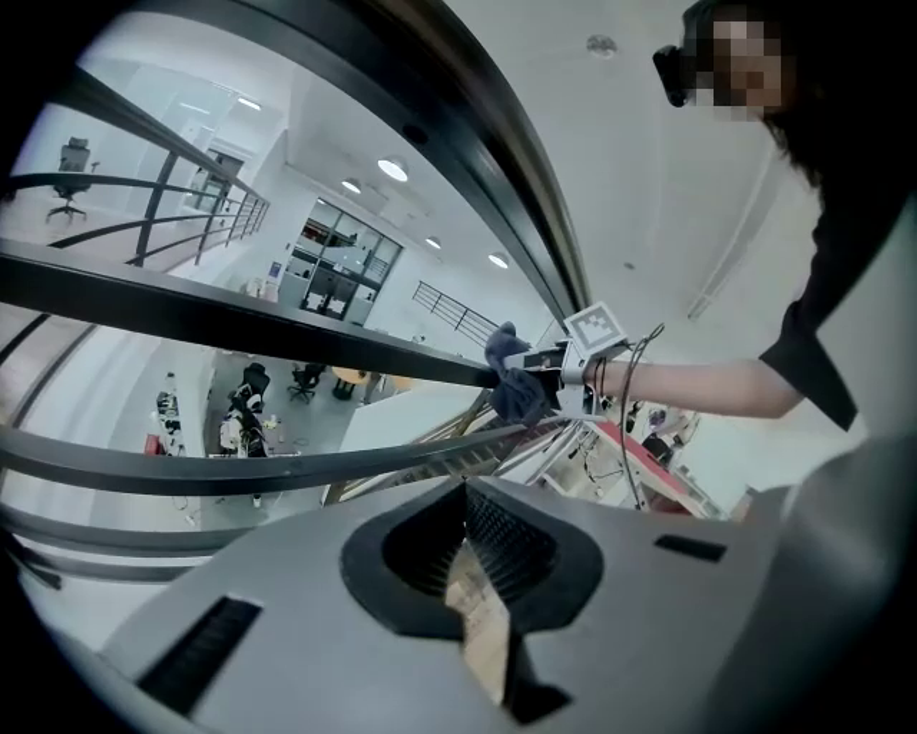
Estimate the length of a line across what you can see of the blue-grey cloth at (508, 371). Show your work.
True size ~ 17.3 cm
Opposite edges: (494, 331), (527, 424)
Size in pixels = sqrt((527 - 494)**2 + (424 - 331)**2) = 99 px
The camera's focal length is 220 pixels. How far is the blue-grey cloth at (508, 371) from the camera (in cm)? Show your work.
Depth = focal length * true size / size in pixels = 220 * 17.3 / 99 = 38.4 cm
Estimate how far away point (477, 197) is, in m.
0.174
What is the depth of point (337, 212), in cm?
607.5
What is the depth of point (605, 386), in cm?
27.6
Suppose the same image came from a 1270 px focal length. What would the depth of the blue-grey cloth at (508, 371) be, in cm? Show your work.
Depth = focal length * true size / size in pixels = 1270 * 17.3 / 99 = 221.9 cm
